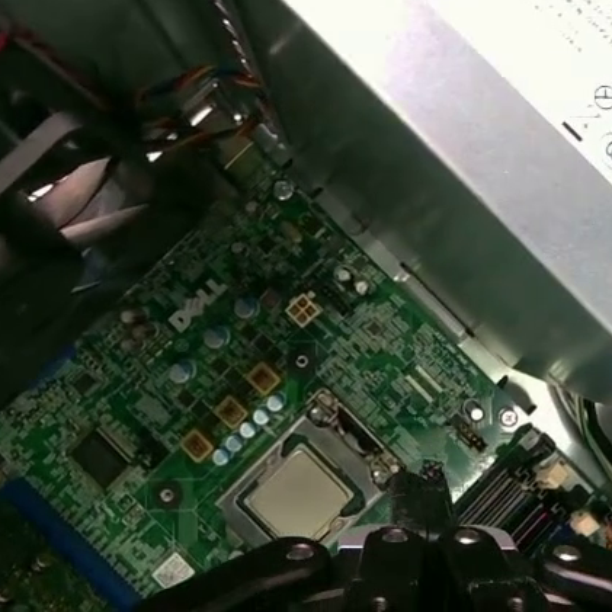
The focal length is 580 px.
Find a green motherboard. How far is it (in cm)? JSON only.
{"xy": [244, 407], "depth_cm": 23.1}
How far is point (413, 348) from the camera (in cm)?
24.0
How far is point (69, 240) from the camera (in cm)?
14.0
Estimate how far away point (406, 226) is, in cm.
17.3
